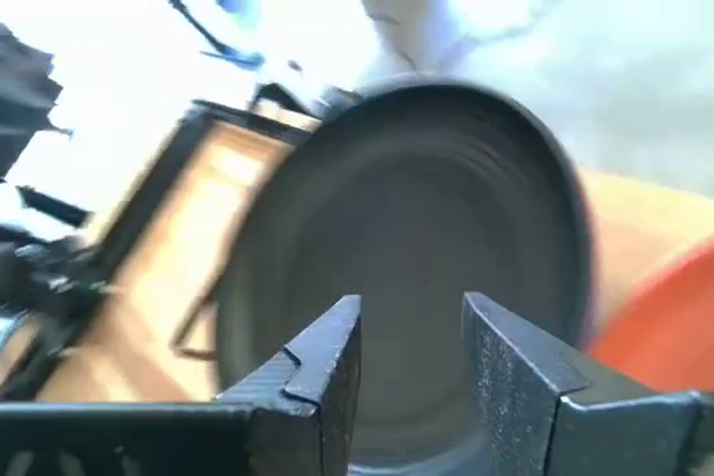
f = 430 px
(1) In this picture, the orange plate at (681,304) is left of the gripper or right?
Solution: right
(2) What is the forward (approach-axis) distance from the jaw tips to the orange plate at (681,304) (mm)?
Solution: 35 millimeters
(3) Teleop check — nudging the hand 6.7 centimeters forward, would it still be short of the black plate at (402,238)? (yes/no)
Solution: yes
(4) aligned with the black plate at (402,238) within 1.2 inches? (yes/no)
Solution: yes
